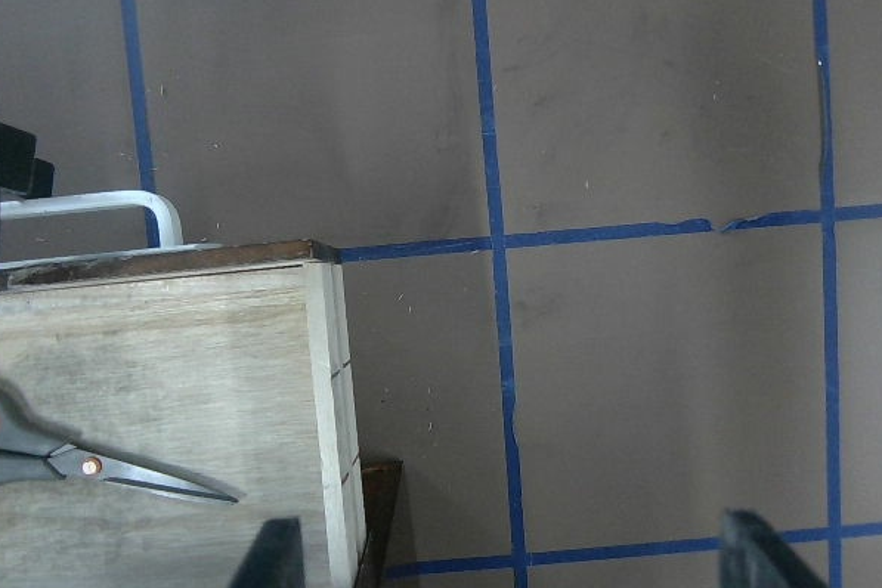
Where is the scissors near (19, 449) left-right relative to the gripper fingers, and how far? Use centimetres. 24.8cm left.
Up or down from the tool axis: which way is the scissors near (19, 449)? Move the gripper down.
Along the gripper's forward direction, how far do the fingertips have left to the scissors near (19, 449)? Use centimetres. The scissors near (19, 449): 20.0cm.
